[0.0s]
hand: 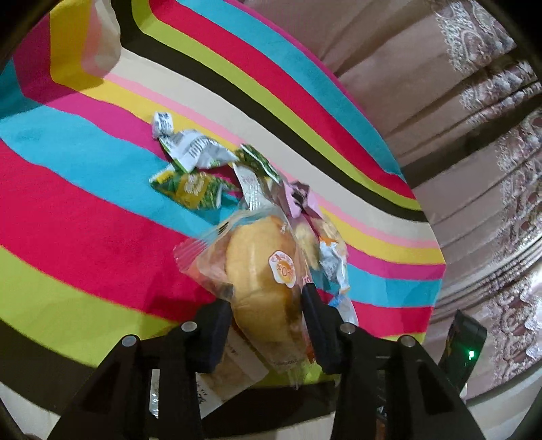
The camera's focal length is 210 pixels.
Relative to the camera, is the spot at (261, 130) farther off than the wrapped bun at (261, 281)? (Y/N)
Y
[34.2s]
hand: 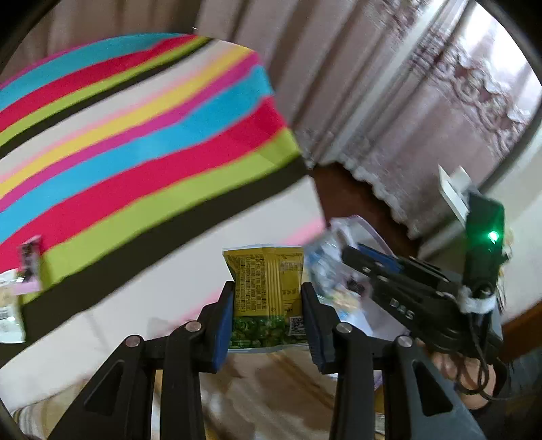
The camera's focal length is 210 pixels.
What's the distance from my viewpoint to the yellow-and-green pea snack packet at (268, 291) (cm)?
The camera is 11.3 cm from the yellow-and-green pea snack packet at (268, 291).
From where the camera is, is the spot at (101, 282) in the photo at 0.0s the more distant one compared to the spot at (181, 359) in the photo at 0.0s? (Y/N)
Y
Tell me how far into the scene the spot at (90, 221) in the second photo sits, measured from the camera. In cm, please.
It's roughly 16.6 cm from the lens.
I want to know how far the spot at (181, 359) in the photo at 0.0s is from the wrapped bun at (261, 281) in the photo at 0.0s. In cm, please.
Estimated: 5.6 cm.
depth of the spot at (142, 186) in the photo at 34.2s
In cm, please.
Roughly 21.8 cm from the viewpoint.
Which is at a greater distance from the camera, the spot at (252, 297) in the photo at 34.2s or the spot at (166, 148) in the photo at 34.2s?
I think the spot at (166, 148) in the photo at 34.2s.
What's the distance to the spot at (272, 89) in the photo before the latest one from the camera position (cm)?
The camera is 32.3 cm from the spot at (272, 89) in the photo before the latest one.
